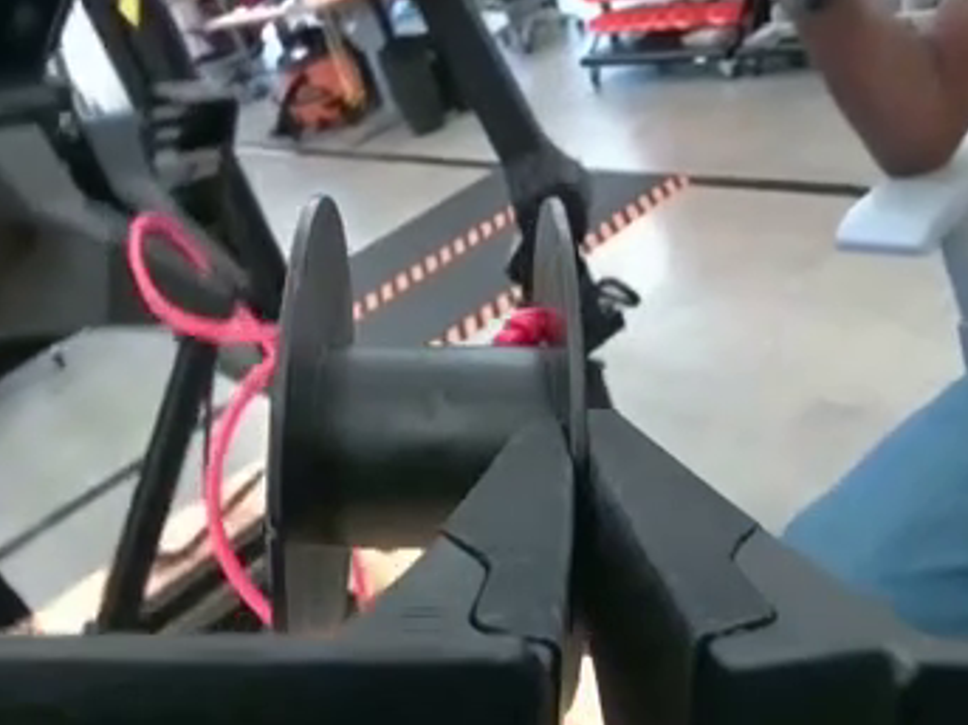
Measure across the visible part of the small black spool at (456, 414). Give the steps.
Real span: about 3.7 cm
Edges: (272, 414), (585, 414)
Apparent span = 585 - 272 = 313 px
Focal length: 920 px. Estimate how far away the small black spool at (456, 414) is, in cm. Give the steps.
Distance = focal length * real span / apparent span = 920 * 3.7 / 313 = 10.9 cm
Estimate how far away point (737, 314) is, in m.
2.201
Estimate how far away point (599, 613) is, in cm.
8.8
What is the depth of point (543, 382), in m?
0.116
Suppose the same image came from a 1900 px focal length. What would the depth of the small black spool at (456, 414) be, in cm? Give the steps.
Distance = focal length * real span / apparent span = 1900 * 3.7 / 313 = 22.5 cm
